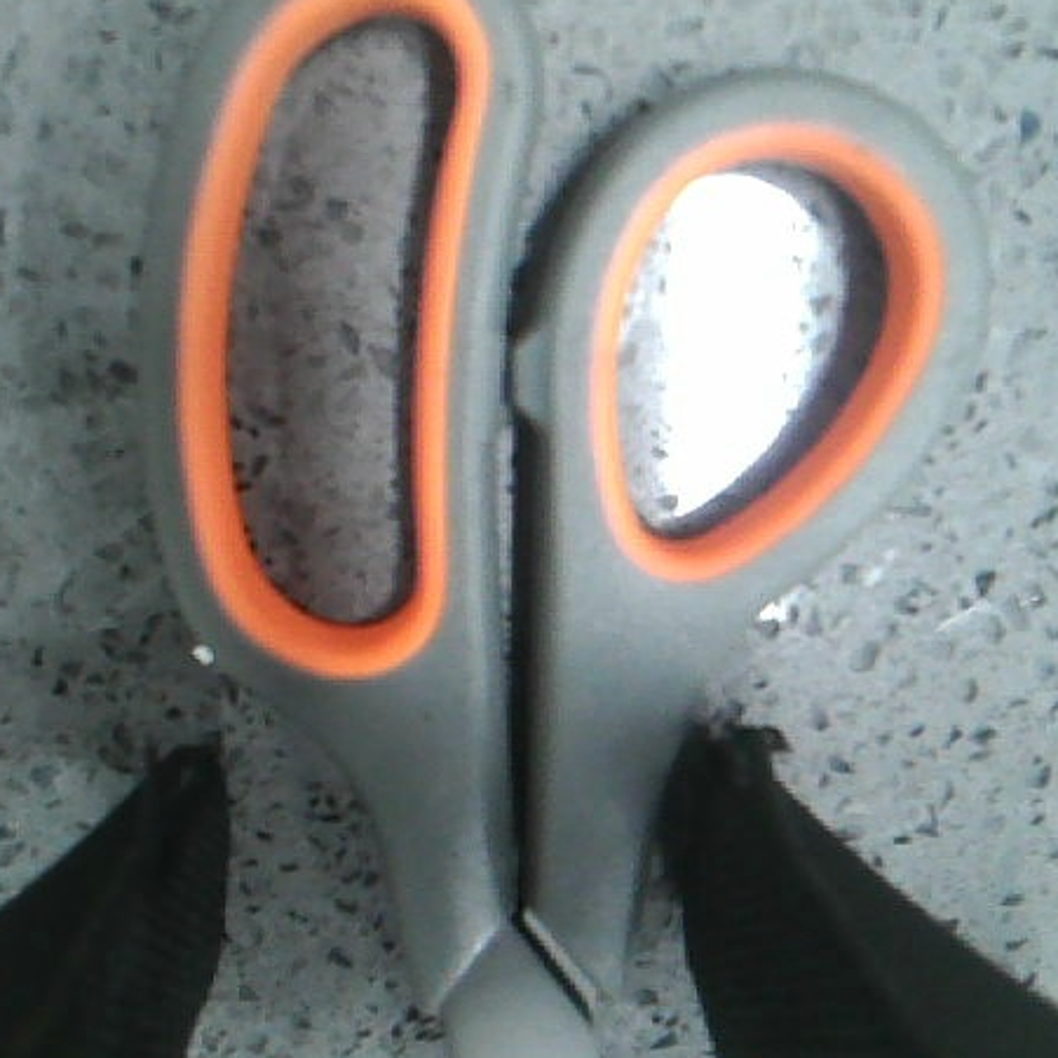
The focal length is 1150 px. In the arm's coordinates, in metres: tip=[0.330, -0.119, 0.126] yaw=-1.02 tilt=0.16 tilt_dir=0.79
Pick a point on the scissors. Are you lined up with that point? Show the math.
Scissors: pixel (517, 901)
Going straight down, the gripper lands at: (460, 816)
Gap right in the image ≈ 0.007 m
Gap up in the image ≈ -0.010 m
Image right, in the arm's axes = (cos(yaw), sin(yaw)) = (cos(-1.02), sin(-1.02)) = (0.523, -0.852)
Image up, in the arm's axes = (-sin(yaw), cos(yaw)) = (0.852, 0.523)
Move = gap right × image right + gap up × image up = 0.007 × (0.523, -0.852) + (-0.010) × (0.852, 0.523) = (-0.005, -0.011) m
Goal = tip + move = (0.330, -0.119) + (-0.005, -0.011) = (0.325, -0.130) m
Length of the move = √((-0.005)² + (-0.011)²) = 0.012 m
Lined up (within 0.02 m)? 0.012 < 0.02, so yes
